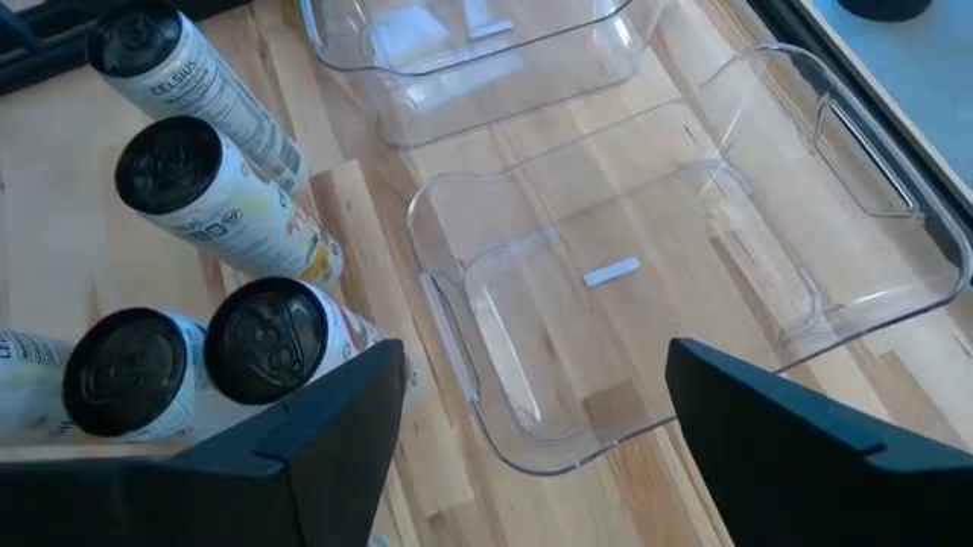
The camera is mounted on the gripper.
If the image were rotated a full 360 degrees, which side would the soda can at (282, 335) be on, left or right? Left
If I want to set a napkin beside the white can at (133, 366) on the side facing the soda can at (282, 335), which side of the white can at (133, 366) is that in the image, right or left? Right
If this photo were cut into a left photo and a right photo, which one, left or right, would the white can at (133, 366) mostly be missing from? Right
